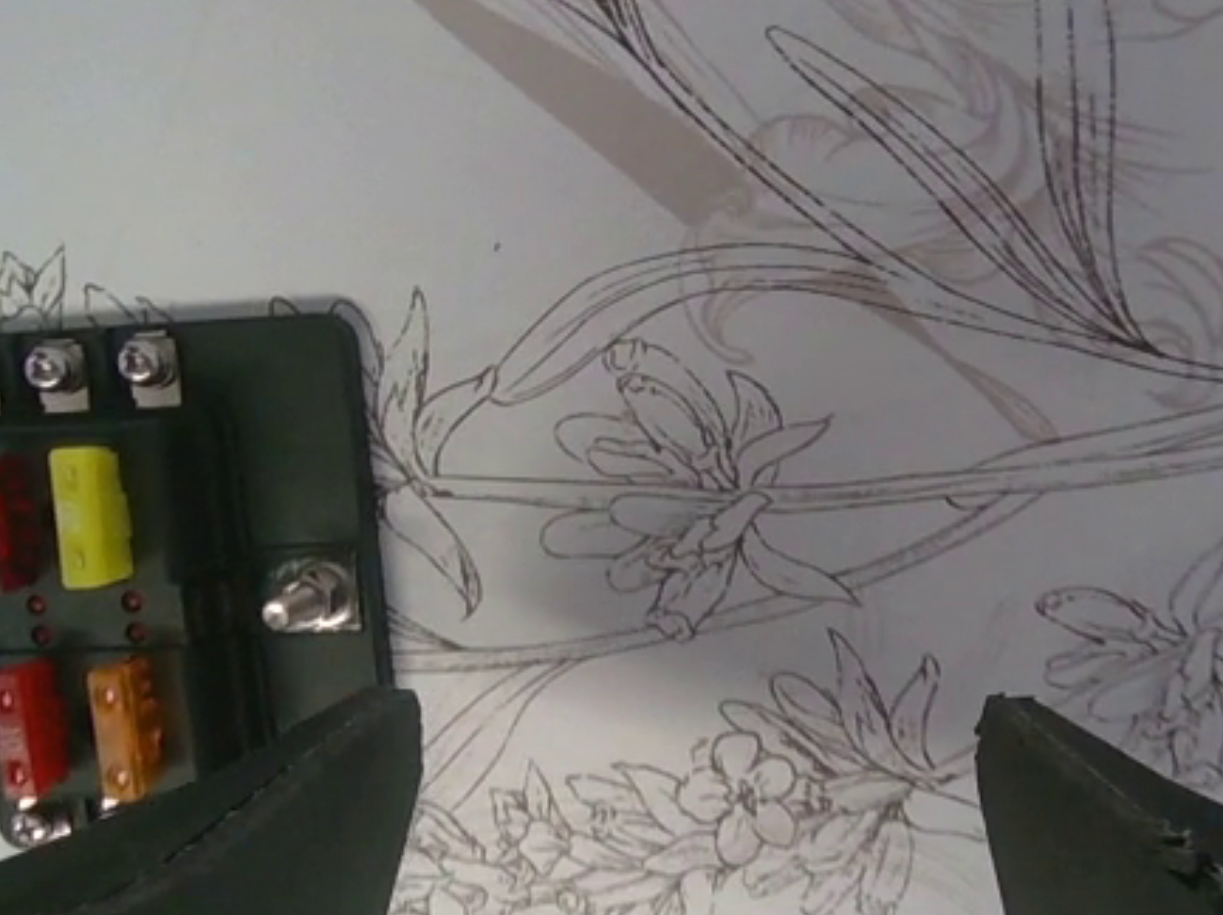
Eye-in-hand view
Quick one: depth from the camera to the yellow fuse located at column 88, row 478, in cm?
14.9 centimetres

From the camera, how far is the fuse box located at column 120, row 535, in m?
0.154 metres

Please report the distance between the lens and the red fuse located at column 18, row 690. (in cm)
15.6 centimetres

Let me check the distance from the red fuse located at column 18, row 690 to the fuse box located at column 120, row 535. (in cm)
2.7 centimetres

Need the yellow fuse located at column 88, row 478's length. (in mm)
19 millimetres

